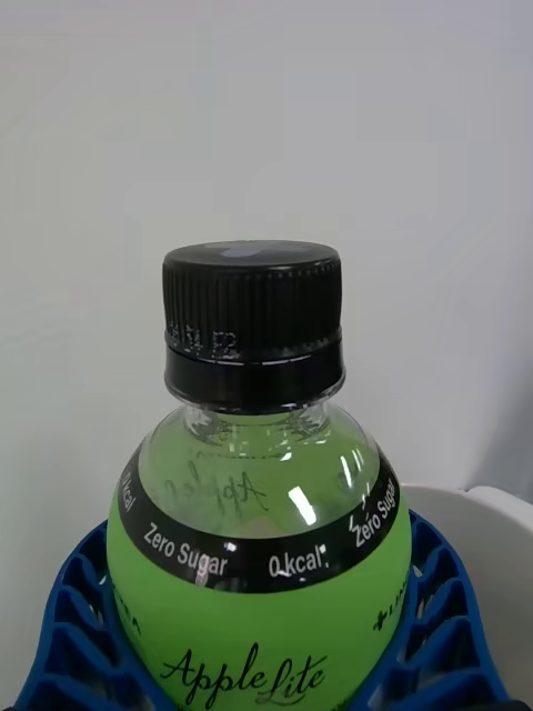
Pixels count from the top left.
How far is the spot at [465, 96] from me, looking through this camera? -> Approximately 0.352 metres
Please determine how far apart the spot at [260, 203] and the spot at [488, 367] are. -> Approximately 0.455 metres
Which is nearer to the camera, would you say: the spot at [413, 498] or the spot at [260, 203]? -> The spot at [260, 203]
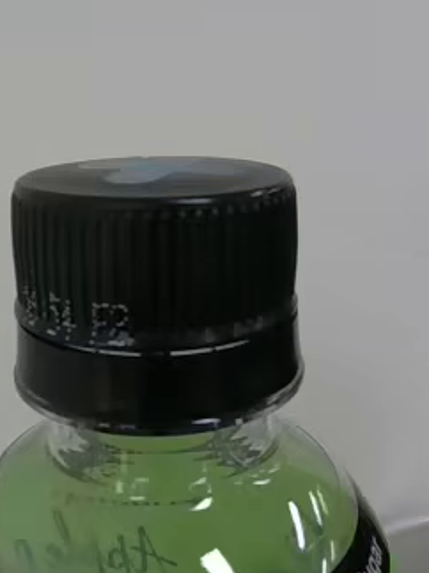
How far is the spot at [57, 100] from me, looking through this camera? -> Approximately 0.202 metres
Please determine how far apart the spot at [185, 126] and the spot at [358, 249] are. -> Approximately 0.116 metres
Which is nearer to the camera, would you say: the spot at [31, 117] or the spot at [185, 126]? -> The spot at [31, 117]
